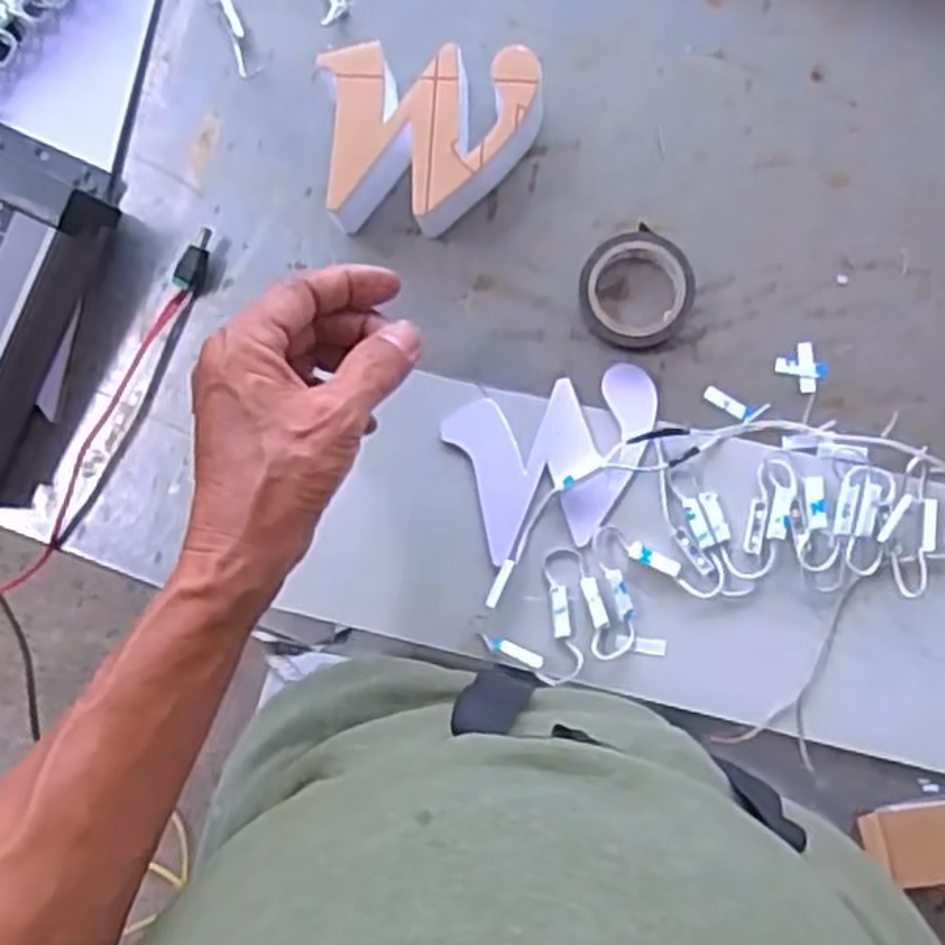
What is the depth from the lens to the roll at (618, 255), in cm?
49.2
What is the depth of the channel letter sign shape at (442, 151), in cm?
49.5
